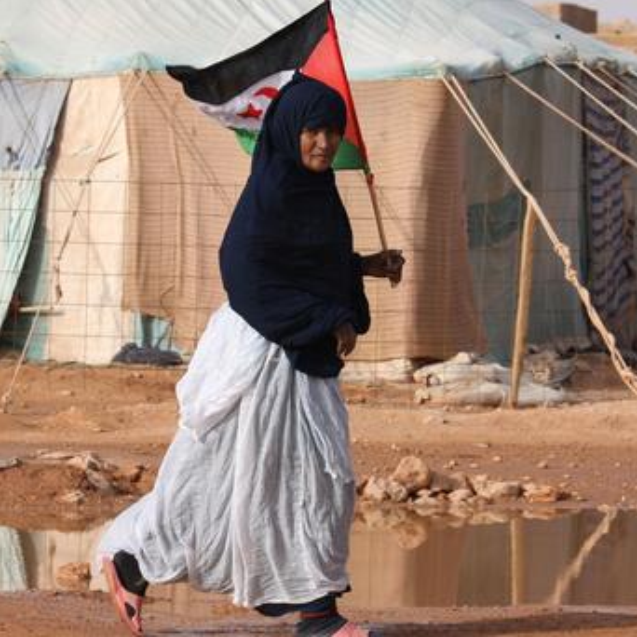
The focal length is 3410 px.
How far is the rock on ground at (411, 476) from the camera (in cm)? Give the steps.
Opposite edges: (397, 463), (429, 485)
True size ≈ 16.1 cm
Size in pixels = √((429 - 397)² + (485 - 463)²) = 39 px
Depth = focal length × true size / size in pixels = 3410 × 16.1 / 39 = 1407.7 cm
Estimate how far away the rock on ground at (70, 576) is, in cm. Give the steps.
Opposite edges: (55, 576), (90, 576)
True size ≈ 11.9 cm
Size in pixels = 90 - 55 = 35 px
Depth = focal length × true size / size in pixels = 3410 × 11.9 / 35 = 1159.4 cm
